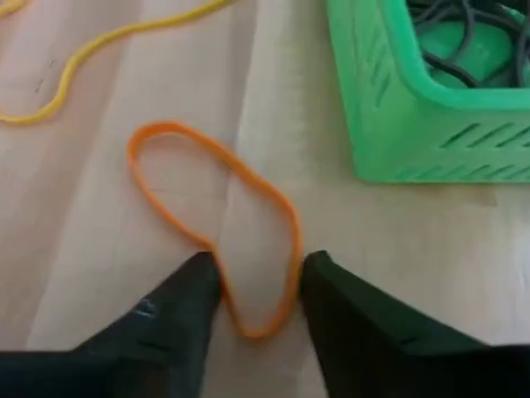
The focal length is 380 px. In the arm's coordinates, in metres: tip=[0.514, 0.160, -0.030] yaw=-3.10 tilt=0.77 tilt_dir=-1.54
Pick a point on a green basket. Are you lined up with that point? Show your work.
Green basket: pixel (437, 133)
Going straight down, the gripper lands at: (264, 271)
Offset right in the picture ≈ 0.041 m
Offset up in the picture ≈ 0.028 m
Picture right, in the arm's axes = (cos(yaw), sin(yaw)) = (cos(-3.10), sin(-3.10)) = (-0.999, -0.042)
Picture up, in the arm's axes = (-sin(yaw), cos(yaw)) = (0.042, -0.999)
Move = offset right · picture right + offset up · picture up = 0.041 · (-0.999, -0.042) + 0.028 · (0.042, -0.999) = (-0.040, -0.030) m
Target = tip + move = (0.514, 0.160) + (-0.040, -0.030) = (0.474, 0.130) m
Distance to move = √((-0.040)² + (-0.030)²) = 0.050 m
Lined up (within 0.02 m)? 0.050 ≥ 0.02, so no
